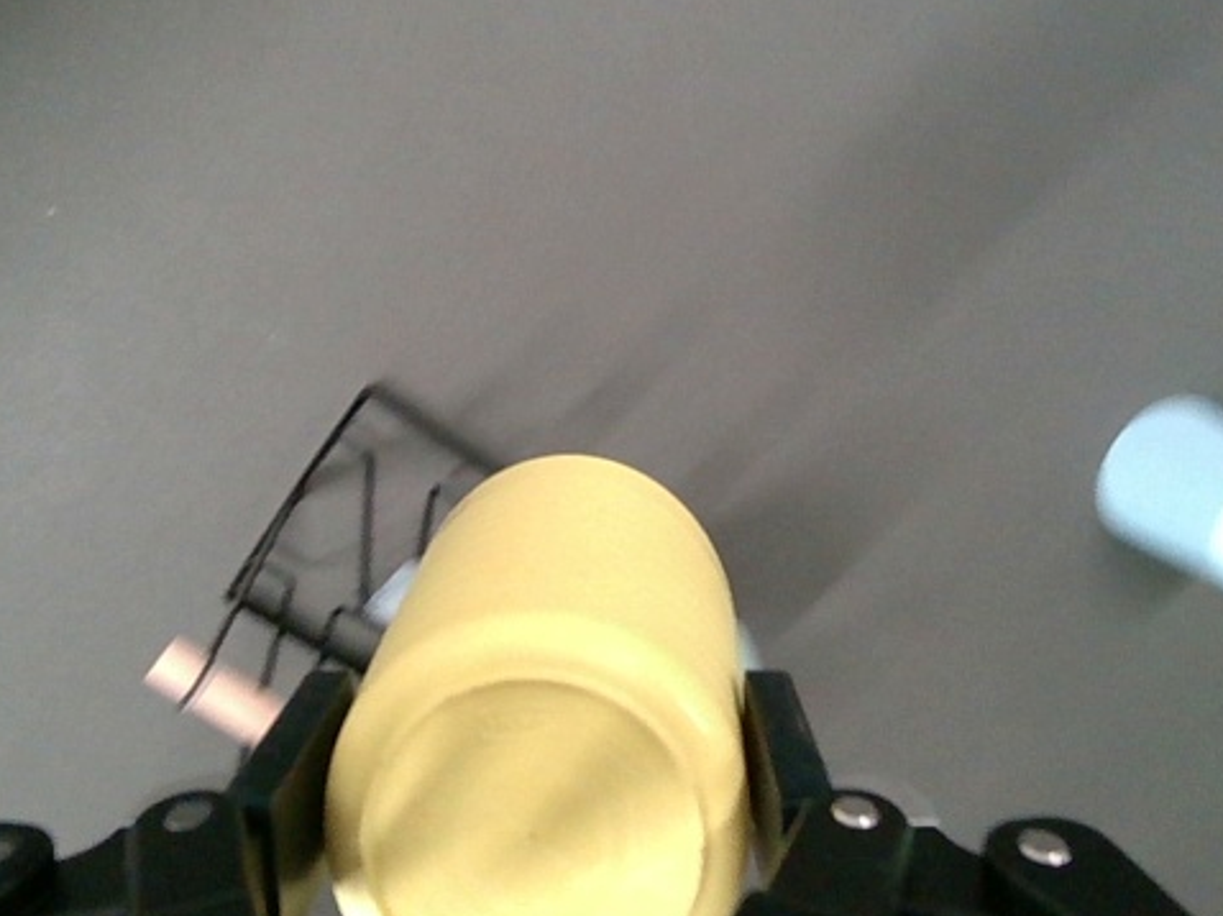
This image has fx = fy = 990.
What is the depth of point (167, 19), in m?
0.43
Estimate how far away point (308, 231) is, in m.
0.46
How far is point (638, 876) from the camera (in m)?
0.13
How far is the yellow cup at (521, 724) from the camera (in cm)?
13.5
